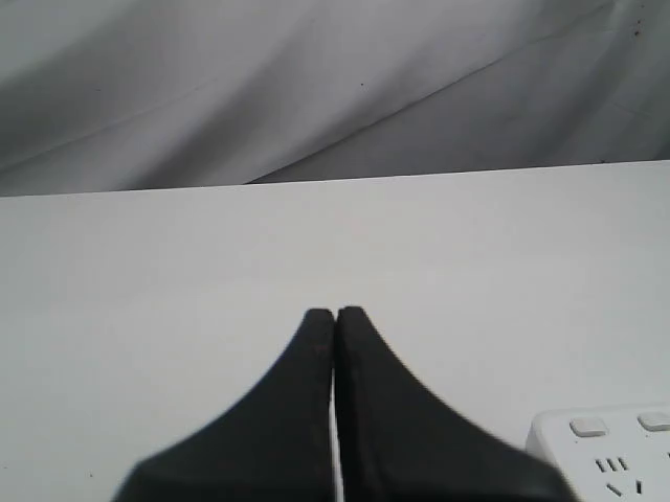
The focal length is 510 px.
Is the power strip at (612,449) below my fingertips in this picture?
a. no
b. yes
b
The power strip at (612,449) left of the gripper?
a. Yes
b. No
b
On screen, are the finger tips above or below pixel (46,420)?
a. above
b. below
a
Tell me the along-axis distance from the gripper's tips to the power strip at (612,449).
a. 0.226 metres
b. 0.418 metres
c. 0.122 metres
c
